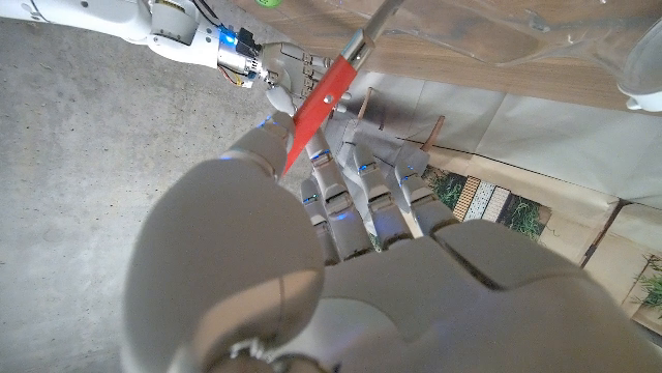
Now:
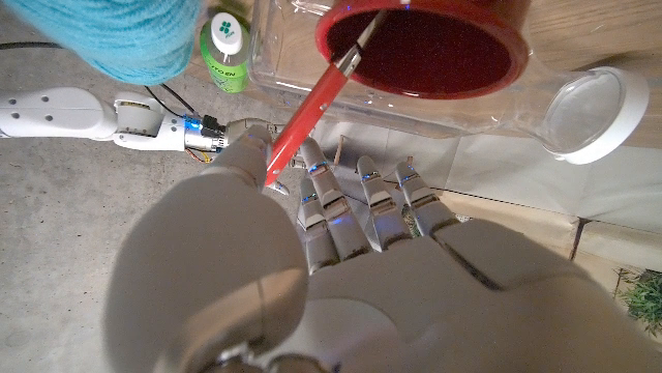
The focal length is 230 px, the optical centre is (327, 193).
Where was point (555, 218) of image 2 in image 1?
[592, 196]
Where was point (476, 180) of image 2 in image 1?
[511, 147]
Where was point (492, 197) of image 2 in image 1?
[526, 167]
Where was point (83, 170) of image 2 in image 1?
[109, 84]
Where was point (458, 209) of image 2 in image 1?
[485, 176]
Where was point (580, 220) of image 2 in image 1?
[620, 201]
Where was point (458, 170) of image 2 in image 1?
[493, 134]
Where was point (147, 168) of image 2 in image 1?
[171, 92]
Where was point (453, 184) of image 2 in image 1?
[485, 149]
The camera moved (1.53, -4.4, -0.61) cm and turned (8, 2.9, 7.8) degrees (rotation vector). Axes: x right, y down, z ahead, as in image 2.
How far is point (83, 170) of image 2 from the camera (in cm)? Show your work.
Same point in image 1: (109, 84)
Lens distortion: small, but non-square pixels can throw off triangulation
Estimated depth ≈ 62.9 cm
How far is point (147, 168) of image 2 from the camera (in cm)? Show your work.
Same point in image 1: (171, 92)
Lens distortion: small, but non-square pixels can throw off triangulation
Estimated depth ≈ 72.0 cm
